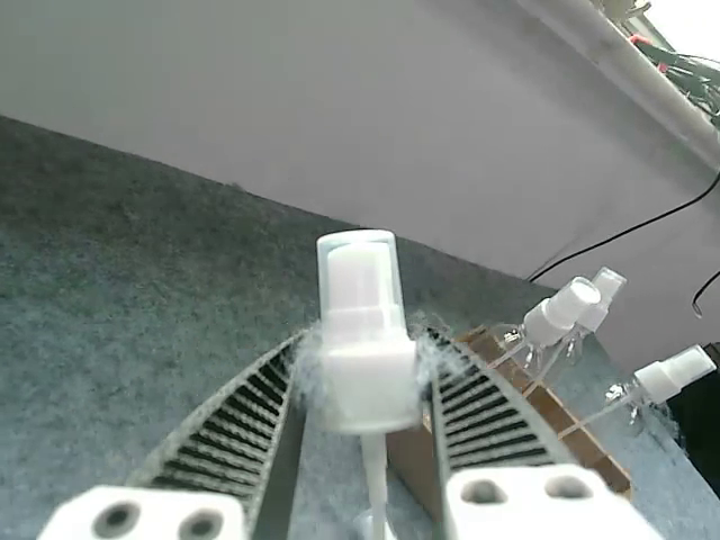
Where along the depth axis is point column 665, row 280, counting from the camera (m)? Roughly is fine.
0.72 meters

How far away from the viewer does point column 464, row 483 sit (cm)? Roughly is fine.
7 centimeters

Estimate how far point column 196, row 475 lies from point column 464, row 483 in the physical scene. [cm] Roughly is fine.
4 centimeters

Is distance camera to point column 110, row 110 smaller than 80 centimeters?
Yep

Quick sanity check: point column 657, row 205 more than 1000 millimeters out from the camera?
Nope

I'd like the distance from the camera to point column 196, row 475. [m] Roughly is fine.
0.08 meters

